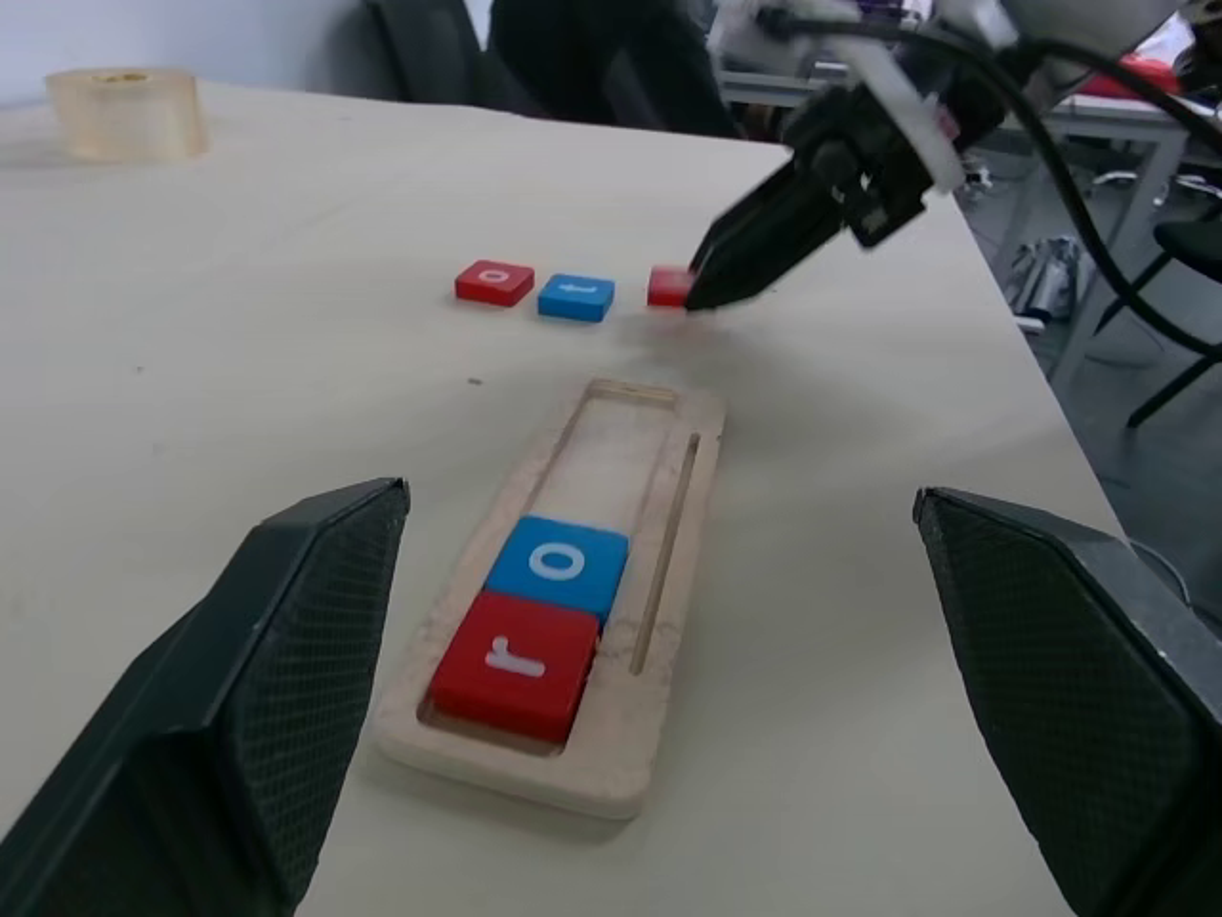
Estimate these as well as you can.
**Question:** In the image, should the long pale wooden tray located at x=596, y=774 move up or down to reach the blue block located at x=566, y=564?
**Answer:** Up.

**Question:** The blue block located at x=566, y=564 needs to end up where the red block located at x=516, y=663 is; how far left/right, up/down and forward/back should it go by the camera's axes? A rough figure will do.
**Answer:** 1 cm to the left; 2 cm down; 3 cm back.

**Question:** Is the red block located at x=516, y=663 more than 7.3 cm wide from edge to edge?
**Answer:** Nope.

**Question:** Is the blue block located at x=566, y=564 thinner than 6 cm in width?
**Answer:** Yep.

